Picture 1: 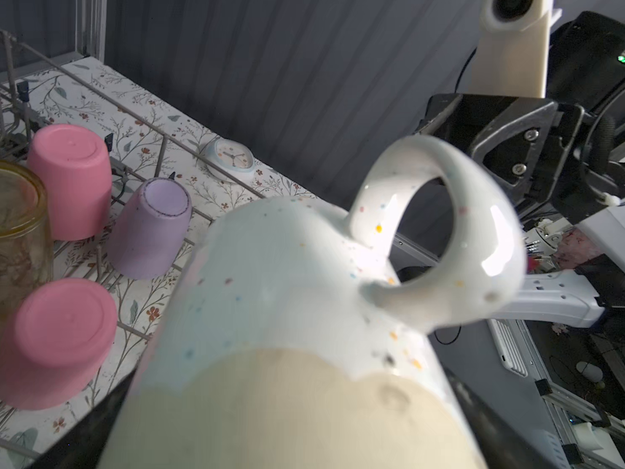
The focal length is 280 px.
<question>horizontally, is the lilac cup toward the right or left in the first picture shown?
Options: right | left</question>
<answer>left</answer>
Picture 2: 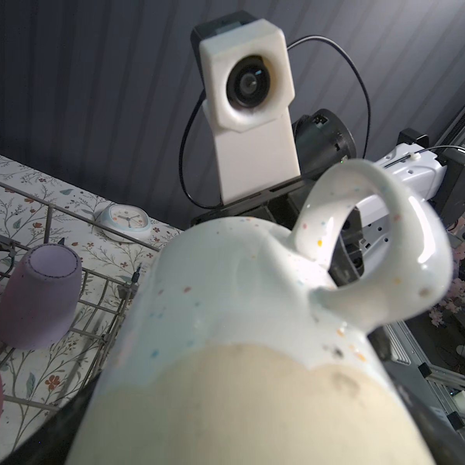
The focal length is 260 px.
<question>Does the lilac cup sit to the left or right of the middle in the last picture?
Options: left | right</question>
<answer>left</answer>
